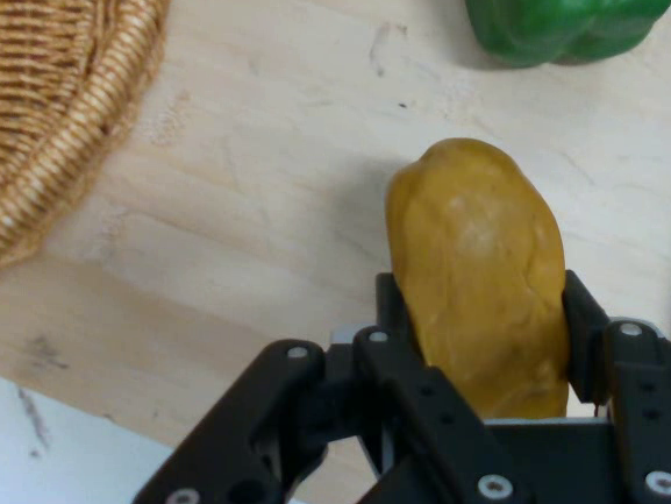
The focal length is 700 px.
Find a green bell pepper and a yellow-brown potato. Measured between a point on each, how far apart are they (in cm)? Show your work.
Green bell pepper: pixel (565, 1), depth ≈ 22.1 cm
Yellow-brown potato: pixel (479, 272), depth ≈ 16.9 cm
Difference in the image plane ≈ 8.9 cm
Depth difference = 22.1 - 16.9 = 5.2 cm
Total distance = sqrt(difference in the image plane^2 + depth difference^2) = sqrt(8.9^2 + 5.2^2) = 10.3 cm
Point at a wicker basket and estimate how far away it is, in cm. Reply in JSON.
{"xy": [62, 80], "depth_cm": 25.1}
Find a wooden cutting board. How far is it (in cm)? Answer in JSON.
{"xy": [257, 183], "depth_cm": 25.9}
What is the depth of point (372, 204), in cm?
25.8
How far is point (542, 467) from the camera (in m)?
0.11
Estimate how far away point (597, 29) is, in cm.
23.6
